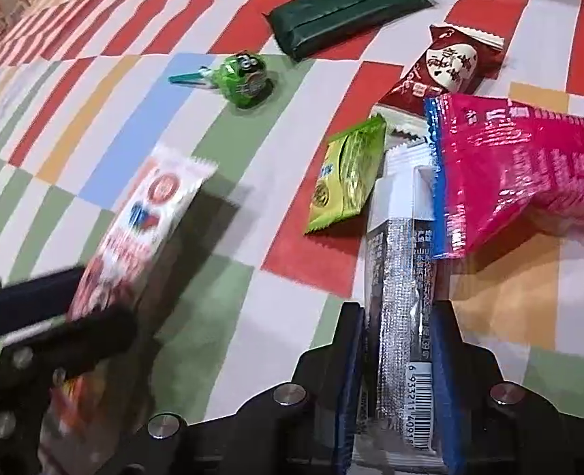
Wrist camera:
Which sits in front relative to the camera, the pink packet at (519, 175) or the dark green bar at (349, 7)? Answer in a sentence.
Of the two, the pink packet at (519, 175) and the dark green bar at (349, 7), the one nearest the camera is the pink packet.
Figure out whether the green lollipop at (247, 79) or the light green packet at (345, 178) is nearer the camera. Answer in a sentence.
For the light green packet at (345, 178) versus the green lollipop at (247, 79), closer to the camera is the light green packet.
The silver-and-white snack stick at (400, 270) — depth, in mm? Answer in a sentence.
In camera coordinates, the silver-and-white snack stick at (400, 270) has a depth of 116 mm.
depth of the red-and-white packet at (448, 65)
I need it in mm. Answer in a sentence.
The distance between the lens and the red-and-white packet at (448, 65) is 146 mm.
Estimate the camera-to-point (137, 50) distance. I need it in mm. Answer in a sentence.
The estimated depth of point (137, 50) from the camera is 278 mm.
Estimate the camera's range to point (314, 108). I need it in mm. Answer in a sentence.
Relative to the camera, point (314, 108) sits at a depth of 185 mm.
